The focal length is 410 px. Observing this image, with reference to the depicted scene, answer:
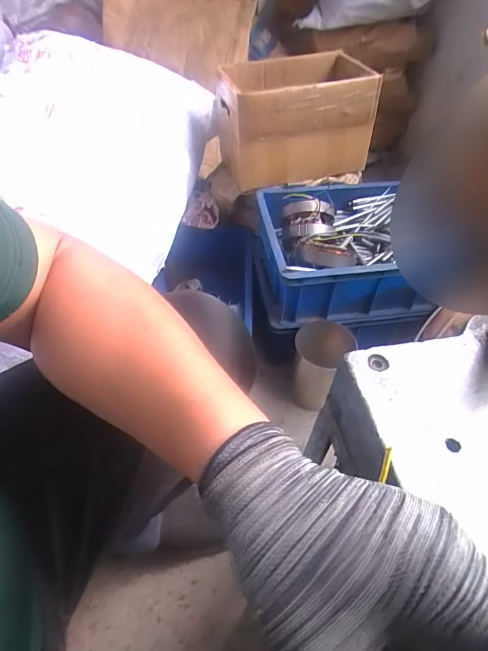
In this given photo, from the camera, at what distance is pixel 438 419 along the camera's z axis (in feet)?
1.269

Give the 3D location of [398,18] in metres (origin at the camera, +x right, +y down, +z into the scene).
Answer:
(0.485, -0.964, 1.281)

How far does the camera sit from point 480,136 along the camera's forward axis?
1.521 meters

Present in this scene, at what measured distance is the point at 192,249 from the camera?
102.2 centimetres

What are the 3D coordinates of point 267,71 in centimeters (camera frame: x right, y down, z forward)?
(5.3, -56.8, 91.5)

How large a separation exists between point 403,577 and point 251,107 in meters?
0.861

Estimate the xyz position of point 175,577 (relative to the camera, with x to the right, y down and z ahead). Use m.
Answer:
(-0.114, 0.418, 0.678)

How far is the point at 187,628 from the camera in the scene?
638mm

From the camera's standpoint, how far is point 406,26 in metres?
1.302

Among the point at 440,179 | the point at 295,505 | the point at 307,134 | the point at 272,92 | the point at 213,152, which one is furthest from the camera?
the point at 440,179

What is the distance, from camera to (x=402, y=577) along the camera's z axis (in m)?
0.151

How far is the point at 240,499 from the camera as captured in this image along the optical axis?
194mm

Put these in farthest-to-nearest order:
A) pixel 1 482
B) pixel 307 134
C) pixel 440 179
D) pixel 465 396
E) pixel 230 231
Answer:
pixel 440 179 → pixel 230 231 → pixel 307 134 → pixel 465 396 → pixel 1 482

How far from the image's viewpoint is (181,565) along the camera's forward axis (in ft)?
2.263

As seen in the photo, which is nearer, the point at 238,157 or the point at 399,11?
the point at 238,157

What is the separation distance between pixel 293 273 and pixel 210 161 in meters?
0.720

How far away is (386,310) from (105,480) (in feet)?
2.346

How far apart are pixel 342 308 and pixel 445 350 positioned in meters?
0.430

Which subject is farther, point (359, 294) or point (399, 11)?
point (399, 11)

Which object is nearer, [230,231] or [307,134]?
[307,134]

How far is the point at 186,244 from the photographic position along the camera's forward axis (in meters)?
1.024

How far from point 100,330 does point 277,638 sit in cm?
19.6

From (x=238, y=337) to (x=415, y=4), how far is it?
1425mm
